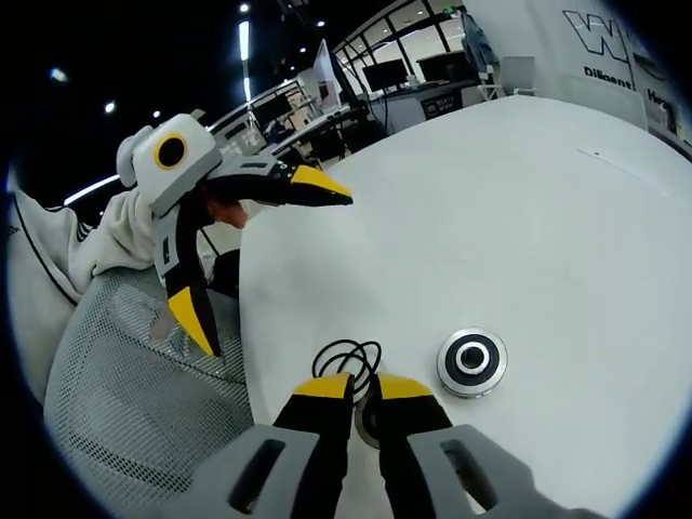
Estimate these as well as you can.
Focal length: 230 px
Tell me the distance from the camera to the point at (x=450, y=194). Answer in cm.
The depth is 25.5cm.
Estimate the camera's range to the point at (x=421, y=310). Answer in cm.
Around 16.4cm.
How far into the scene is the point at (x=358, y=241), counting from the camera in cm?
Somewhere near 25.9cm.
